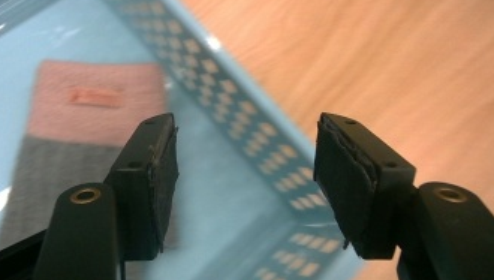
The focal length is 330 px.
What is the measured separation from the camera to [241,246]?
8.55 inches

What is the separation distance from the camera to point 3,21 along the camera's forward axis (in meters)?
0.232

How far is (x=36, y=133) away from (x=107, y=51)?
0.078m

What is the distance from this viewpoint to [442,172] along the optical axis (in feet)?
0.831

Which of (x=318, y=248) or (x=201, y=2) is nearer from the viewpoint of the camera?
(x=318, y=248)

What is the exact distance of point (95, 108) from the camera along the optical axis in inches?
8.92

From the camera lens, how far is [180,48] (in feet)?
0.647

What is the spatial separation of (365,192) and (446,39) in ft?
0.877

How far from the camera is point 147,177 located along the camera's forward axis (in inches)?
2.90

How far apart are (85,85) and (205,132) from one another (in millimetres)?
94

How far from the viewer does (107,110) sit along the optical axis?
0.228 meters

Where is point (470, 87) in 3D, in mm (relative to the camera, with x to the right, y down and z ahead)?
(182, -43, 277)

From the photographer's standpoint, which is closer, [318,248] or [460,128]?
[318,248]

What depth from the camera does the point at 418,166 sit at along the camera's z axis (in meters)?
0.252

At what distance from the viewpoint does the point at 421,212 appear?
0.232 ft

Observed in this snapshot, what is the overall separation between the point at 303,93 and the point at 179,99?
0.095m

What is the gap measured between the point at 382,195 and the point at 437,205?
0.011 meters

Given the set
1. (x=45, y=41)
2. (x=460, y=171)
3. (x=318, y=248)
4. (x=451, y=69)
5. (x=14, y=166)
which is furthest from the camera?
(x=451, y=69)

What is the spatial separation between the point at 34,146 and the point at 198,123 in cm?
11.4

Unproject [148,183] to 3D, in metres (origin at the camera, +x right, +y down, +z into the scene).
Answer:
(-0.023, 0.010, 0.074)

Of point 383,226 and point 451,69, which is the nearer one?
point 383,226

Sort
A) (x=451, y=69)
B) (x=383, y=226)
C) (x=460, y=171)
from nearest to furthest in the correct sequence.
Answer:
(x=383, y=226)
(x=460, y=171)
(x=451, y=69)

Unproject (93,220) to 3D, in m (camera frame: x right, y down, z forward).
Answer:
(-0.031, 0.016, 0.063)
